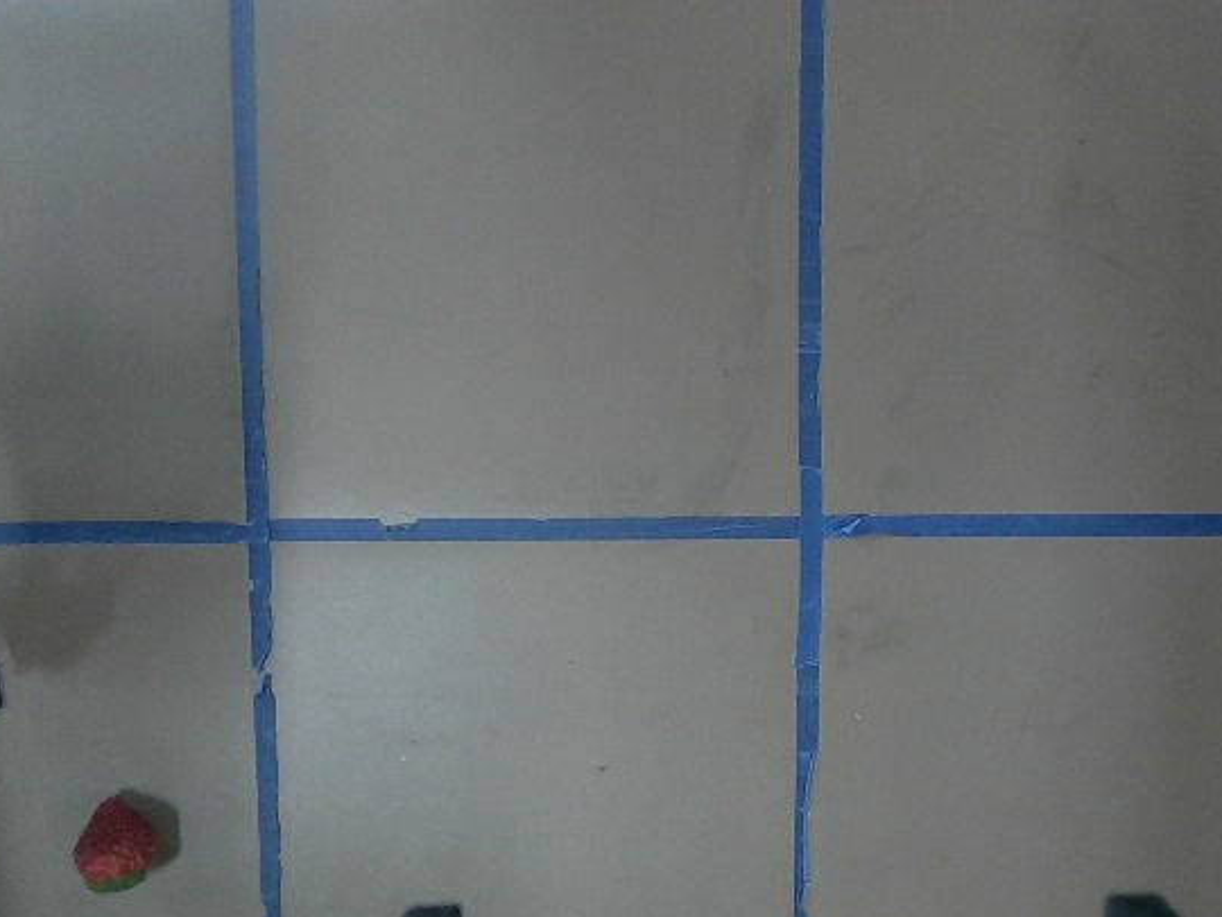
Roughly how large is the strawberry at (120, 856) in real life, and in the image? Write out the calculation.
Actual size: about 3.2 cm
Edge pixels: (89, 825), (142, 878)
Size in the image = sqrt((142 - 89)^2 + (878 - 825)^2) = 75 px
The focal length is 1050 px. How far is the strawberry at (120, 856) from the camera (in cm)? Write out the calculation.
Distance from the camera = focal length * actual size / size in the image = 1050 * 3.2 / 75 = 44.8 cm
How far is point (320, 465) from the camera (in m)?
0.458
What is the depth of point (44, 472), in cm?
45.9
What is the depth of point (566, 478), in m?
0.459
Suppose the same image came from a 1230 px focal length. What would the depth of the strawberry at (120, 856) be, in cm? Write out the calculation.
Distance from the camera = focal length * actual size / size in the image = 1230 * 3.2 / 75 = 52.5 cm
